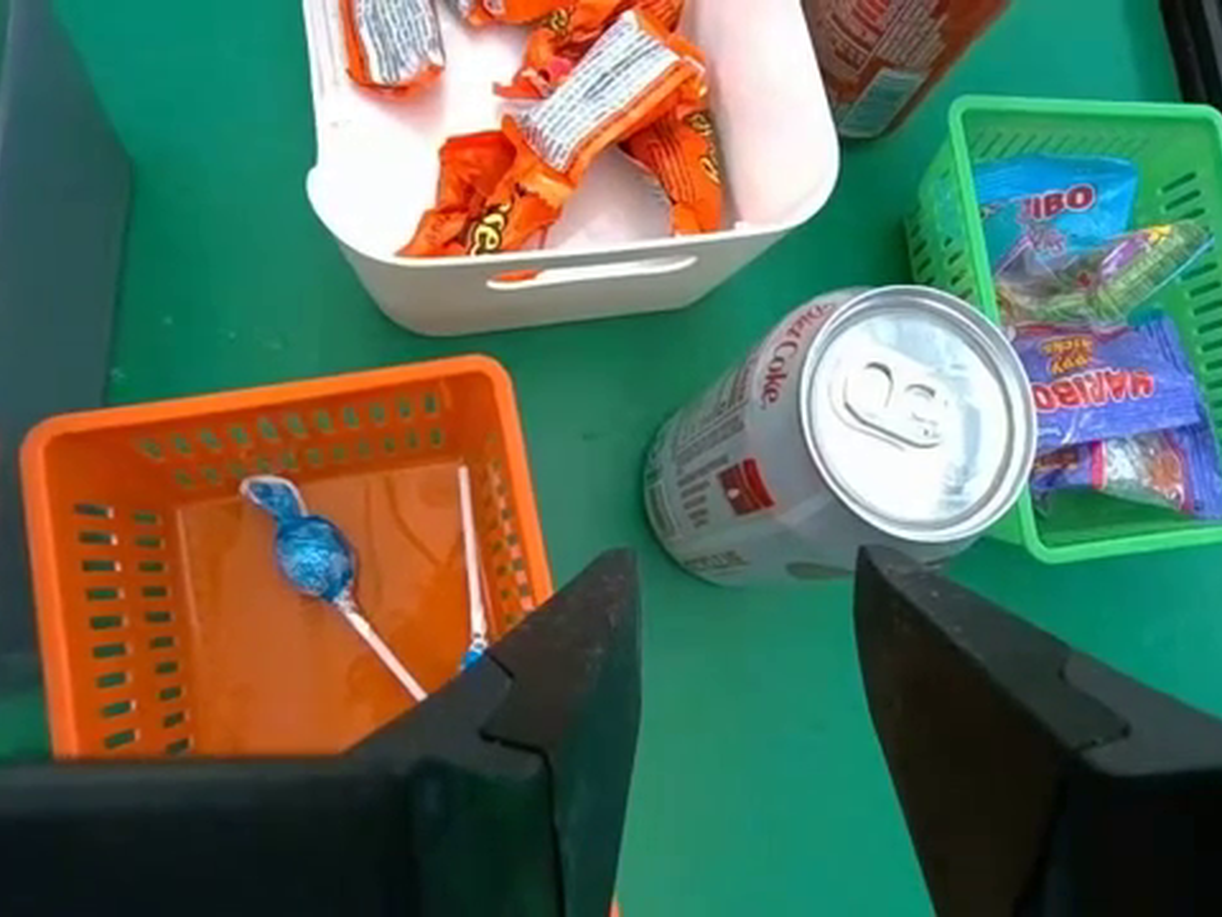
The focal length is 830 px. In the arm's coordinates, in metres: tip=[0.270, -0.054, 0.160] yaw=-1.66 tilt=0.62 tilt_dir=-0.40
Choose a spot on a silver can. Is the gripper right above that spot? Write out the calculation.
Silver can: at (849, 447)
Going straight down, the gripper lands at: (584, 626)
Gap right in the picture ≈ 0.036 m
Gap up in the picture ≈ 0.032 m
Picture right, in the arm's axes = (cos(yaw), sin(yaw)) = (cos(-1.66), sin(-1.66)) = (-0.089, -0.996)
Picture up, in the arm's axes = (-sin(yaw), cos(yaw)) = (0.996, -0.089)
Move = gap right × picture right + gap up × picture up = 0.036 × (-0.089, -0.996) + 0.032 × (0.996, -0.089) = (0.029, -0.039) m
New position = tip + move = (0.270, -0.054) + (0.029, -0.039) = (0.299, -0.093) m
Length of the move = √(0.029² + (-0.039)²) = 0.049 m
Lined up (within 0.02 m)? 0.049 ≥ 0.02, so no
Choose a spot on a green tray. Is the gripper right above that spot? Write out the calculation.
Green tray: at (1169, 138)
Going straight down, the gripper lands at: (584, 626)
Gap right in the picture ≈ 0.202 m
Gap up in the picture ≈ 0.173 m
Picture right, in the arm's axes = (cos(yaw), sin(yaw)) = (cos(-1.66), sin(-1.66)) = (-0.089, -0.996)
Picture up, in the arm's axes = (-sin(yaw), cos(yaw)) = (0.996, -0.089)
Move = gap right × picture right + gap up × picture up = 0.202 × (-0.089, -0.996) + 0.173 × (0.996, -0.089) = (0.154, -0.217) m
New position = tip + move = (0.270, -0.054) + (0.154, -0.217) = (0.424, -0.271) m
Length of the move = √(0.154² + (-0.217)²) = 0.266 m
Lined up (within 0.02 m)? 0.266 ≥ 0.02, so no
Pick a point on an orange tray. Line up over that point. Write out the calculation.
Orange tray: at (202, 663)
Going straight down, the gripper lands at: (584, 626)
Gap right in the picture ≈ -0.110 m
Gap up in the picture ≈ -0.012 m
Picture right, in the arm's axes = (cos(yaw), sin(yaw)) = (cos(-1.66), sin(-1.66)) = (-0.089, -0.996)
Picture up, in the arm's axes = (-sin(yaw), cos(yaw)) = (0.996, -0.089)
Move = gap right × picture right + gap up × picture up = -0.110 × (-0.089, -0.996) + (-0.012) × (0.996, -0.089) = (-0.002, 0.111) m
New position = tip + move = (0.270, -0.054) + (-0.002, 0.111) = (0.268, 0.057) m
Length of the move = √((-0.002)² + 0.111²) = 0.111 m
Lined up already (within 0.02 m)? 0.111 ≥ 0.02, so no
